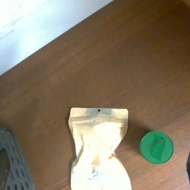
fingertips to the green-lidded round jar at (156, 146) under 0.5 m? Yes
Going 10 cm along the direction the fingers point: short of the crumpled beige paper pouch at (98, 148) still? Yes
